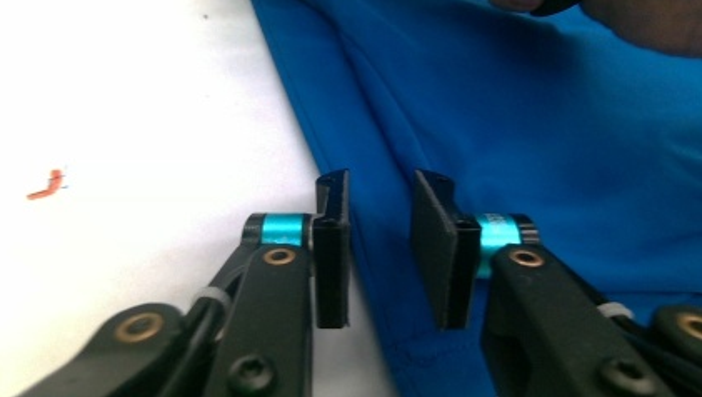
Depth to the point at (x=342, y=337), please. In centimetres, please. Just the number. 9.1
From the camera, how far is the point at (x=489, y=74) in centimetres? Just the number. 15.4
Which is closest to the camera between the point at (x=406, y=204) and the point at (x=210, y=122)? point at (x=406, y=204)
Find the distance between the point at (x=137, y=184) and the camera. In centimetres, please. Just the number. 11.3
